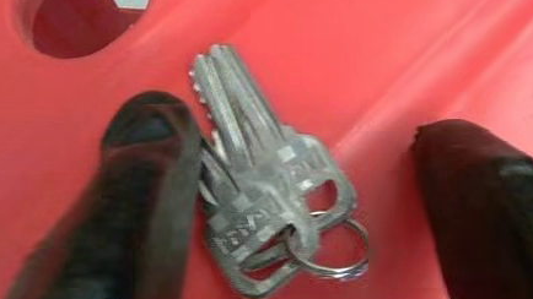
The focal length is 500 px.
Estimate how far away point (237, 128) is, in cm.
10.1
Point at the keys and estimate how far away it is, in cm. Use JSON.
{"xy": [267, 189], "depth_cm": 9.6}
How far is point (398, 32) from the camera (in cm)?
11.0
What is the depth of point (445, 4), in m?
0.113
